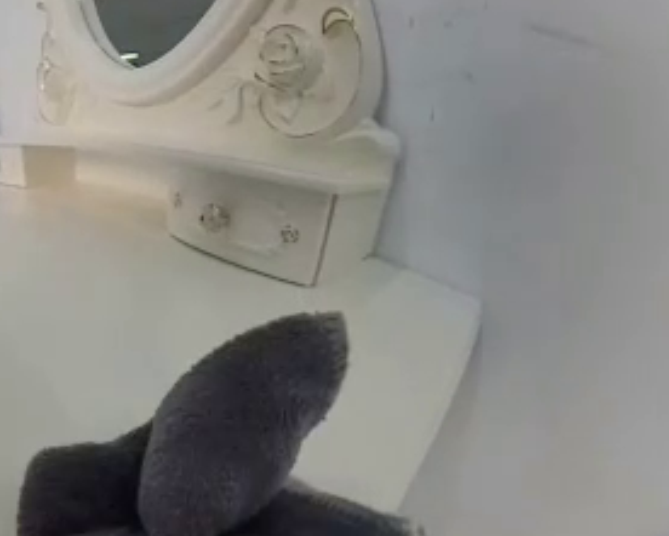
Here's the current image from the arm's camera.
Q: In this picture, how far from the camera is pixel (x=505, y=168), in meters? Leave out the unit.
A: 0.351
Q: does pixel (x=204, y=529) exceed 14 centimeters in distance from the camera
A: No
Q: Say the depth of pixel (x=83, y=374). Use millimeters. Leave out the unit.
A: 153
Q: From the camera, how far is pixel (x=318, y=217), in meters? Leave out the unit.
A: 0.294
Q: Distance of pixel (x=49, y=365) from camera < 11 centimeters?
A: No
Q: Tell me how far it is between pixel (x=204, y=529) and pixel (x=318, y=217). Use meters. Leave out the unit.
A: 0.244
